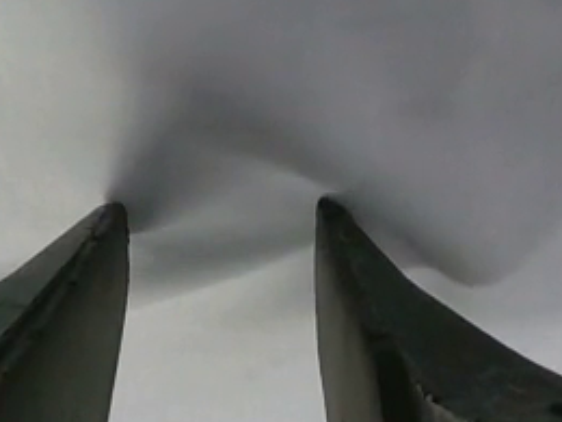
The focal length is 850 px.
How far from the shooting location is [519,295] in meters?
0.163

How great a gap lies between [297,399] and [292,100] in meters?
0.086

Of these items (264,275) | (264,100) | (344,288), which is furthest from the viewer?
(264,275)

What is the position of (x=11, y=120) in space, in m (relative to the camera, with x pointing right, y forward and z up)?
(-0.043, 0.135, 0.015)

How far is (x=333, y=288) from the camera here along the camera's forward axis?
0.118 m

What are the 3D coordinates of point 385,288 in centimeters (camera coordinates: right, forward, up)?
(1.3, 10.5, -0.9)

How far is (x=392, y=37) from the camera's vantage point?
4.77 inches

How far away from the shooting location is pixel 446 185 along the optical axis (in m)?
0.143

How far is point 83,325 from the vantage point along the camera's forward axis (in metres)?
0.114

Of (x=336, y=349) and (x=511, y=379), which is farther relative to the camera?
(x=336, y=349)

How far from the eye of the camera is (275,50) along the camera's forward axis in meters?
0.123

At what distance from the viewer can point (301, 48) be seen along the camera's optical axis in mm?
123

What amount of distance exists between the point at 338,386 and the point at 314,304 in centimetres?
5.5

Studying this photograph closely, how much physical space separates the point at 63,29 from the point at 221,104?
27 mm

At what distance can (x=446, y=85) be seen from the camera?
0.127m

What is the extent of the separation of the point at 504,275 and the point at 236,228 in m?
0.050

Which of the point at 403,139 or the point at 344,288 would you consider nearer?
the point at 344,288

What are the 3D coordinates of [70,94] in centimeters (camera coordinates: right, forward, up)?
(-3.3, 13.1, 1.8)

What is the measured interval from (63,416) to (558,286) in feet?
0.318

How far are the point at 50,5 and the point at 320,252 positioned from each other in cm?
5.6

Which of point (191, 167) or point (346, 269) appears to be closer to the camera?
point (346, 269)

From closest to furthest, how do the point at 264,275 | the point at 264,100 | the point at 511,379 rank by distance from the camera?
1. the point at 511,379
2. the point at 264,100
3. the point at 264,275

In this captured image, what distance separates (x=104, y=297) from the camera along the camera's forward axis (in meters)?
0.128
